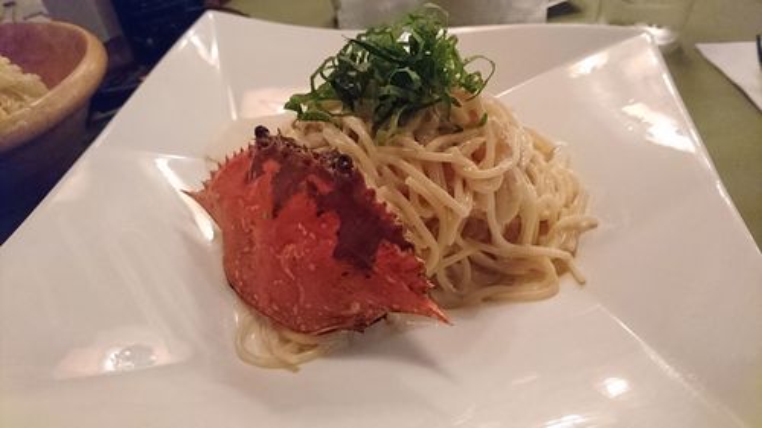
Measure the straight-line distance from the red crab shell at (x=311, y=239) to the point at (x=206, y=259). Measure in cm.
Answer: ~9 cm
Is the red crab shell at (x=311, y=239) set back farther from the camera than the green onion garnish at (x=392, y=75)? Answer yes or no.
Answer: no
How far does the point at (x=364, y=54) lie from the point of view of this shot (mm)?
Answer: It's roughly 469 mm from the lens.
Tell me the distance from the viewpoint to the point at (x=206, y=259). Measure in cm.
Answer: The camera is 47 cm from the point at (x=206, y=259).
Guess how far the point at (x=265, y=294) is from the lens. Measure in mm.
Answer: Looks like 434 mm.
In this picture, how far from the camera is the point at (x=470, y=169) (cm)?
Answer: Roughly 46 cm.
